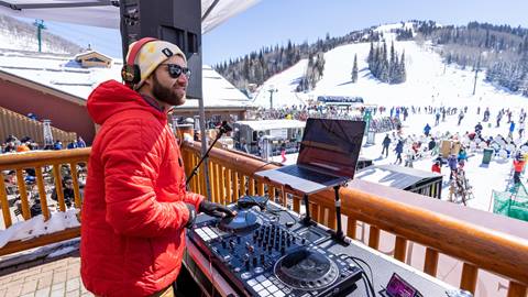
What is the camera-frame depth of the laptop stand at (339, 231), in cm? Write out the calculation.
Opposite edges: (334, 186), (344, 245)
Physical span across the line of sight ≈ 28.0 cm
Apparent span = √((344 - 334)² + (245 - 186)²) = 60 px
Focal length ≈ 290 px
Distance = focal length · physical span / apparent span = 290 · 28.0 / 60 = 135.3 cm
